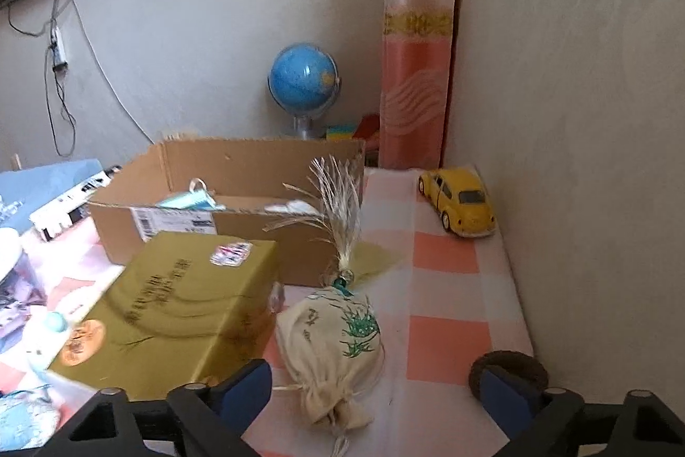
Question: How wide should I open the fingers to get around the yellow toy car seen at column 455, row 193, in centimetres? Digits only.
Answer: 5.0

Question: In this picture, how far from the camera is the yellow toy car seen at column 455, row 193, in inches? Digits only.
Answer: 13.8

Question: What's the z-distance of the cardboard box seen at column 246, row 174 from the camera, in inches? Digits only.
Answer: 14.8

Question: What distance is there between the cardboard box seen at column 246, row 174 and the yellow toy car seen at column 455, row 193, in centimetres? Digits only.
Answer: 20.9

